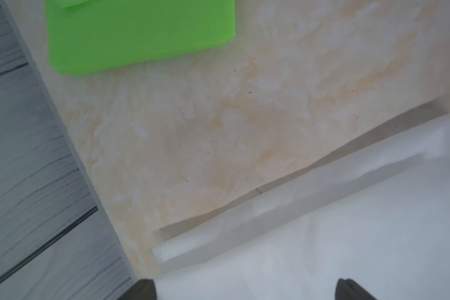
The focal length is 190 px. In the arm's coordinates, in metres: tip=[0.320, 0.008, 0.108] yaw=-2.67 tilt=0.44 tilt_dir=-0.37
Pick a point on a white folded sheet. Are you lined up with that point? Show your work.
White folded sheet: pixel (345, 246)
Where the gripper would land: (267, 215)
Error right in the image ≈ 0.064 m
Error up in the image ≈ -0.013 m
Image right, in the arm's axes = (cos(yaw), sin(yaw)) = (cos(-2.67), sin(-2.67)) = (-0.891, -0.454)
Image up, in the arm's axes = (-sin(yaw), cos(yaw)) = (0.454, -0.891)
Move = error right × image right + error up × image up = 0.064 × (-0.891, -0.454) + (-0.013) × (0.454, -0.891) = (-0.063, -0.017) m
Target = tip + move = (0.320, 0.008) + (-0.063, -0.017) = (0.257, -0.009) m
Distance to move = √((-0.063)² + (-0.017)²) = 0.065 m
Lined up (within 0.02 m)? 0.065 ≥ 0.02, so no
